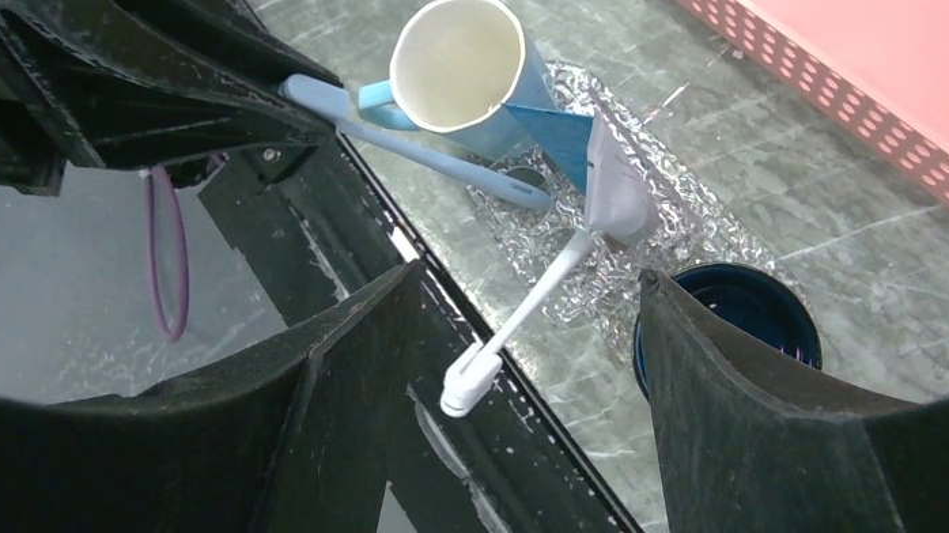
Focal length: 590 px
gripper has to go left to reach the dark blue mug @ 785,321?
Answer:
Nope.
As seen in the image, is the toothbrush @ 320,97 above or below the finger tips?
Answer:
In the image, the toothbrush @ 320,97 is above the finger tips.
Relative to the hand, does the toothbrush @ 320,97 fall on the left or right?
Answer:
Easy: left.
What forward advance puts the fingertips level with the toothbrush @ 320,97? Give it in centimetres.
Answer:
10.0 centimetres from the fingertips.
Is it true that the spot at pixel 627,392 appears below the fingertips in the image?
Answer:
Yep.
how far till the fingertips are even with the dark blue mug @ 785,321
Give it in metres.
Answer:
About 0.070 metres along the axis.
